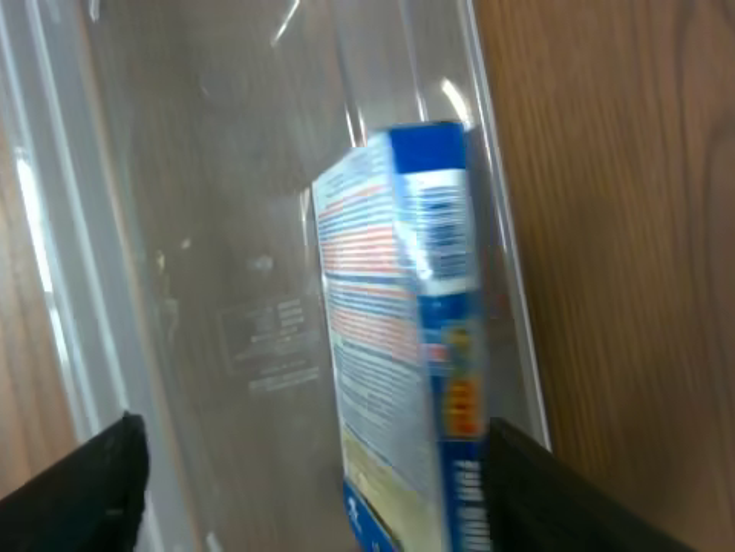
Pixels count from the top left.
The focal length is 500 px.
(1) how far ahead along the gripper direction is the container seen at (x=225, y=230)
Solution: 14.4cm
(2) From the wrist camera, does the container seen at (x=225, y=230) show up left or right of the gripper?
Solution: left
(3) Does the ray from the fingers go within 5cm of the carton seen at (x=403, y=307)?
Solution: yes
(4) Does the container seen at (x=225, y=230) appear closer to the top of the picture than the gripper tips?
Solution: yes
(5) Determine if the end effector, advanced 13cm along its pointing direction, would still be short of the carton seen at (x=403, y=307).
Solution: no
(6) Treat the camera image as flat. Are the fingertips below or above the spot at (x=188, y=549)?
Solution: above
